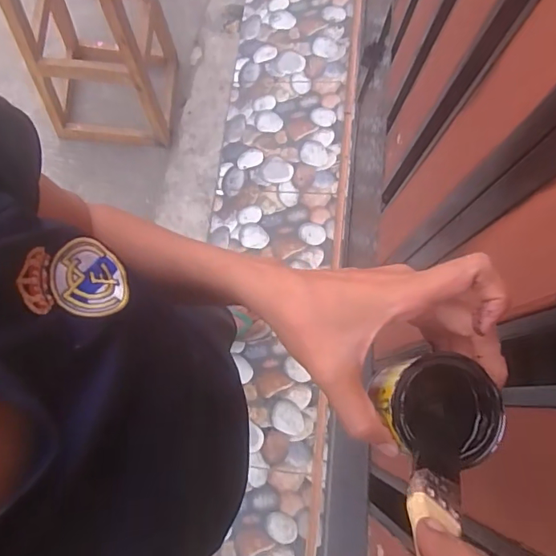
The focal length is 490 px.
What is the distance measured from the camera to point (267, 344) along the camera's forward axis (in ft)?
4.548

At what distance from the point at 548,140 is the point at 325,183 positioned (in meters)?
1.157

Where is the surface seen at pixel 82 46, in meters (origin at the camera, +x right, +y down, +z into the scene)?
(-0.666, -0.785, 1.605)

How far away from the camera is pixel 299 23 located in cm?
168.4

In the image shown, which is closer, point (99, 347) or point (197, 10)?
point (99, 347)

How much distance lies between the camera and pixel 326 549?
1.220m

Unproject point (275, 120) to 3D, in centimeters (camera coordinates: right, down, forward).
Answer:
(-1.3, -52.2, 159.7)

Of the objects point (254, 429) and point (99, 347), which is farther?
point (254, 429)

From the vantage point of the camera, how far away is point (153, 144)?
1610 mm

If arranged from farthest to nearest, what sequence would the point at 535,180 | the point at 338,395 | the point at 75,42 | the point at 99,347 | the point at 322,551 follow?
the point at 75,42, the point at 322,551, the point at 535,180, the point at 338,395, the point at 99,347

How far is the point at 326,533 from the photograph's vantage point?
1.230m

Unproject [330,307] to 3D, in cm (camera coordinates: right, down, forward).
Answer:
(2.8, 1.6, 26.8)

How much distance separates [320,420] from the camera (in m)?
1.314

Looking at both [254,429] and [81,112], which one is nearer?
[254,429]

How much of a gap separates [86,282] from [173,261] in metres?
0.103

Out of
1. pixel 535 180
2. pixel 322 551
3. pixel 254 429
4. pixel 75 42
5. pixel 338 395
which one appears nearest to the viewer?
pixel 338 395

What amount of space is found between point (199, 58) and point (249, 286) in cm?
158.2

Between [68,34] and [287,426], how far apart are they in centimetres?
136.5

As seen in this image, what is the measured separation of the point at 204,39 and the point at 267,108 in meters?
0.357

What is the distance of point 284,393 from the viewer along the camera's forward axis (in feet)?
4.443

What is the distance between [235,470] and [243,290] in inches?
8.01

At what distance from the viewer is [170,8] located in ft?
5.568

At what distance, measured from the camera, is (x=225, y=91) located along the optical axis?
1.646m
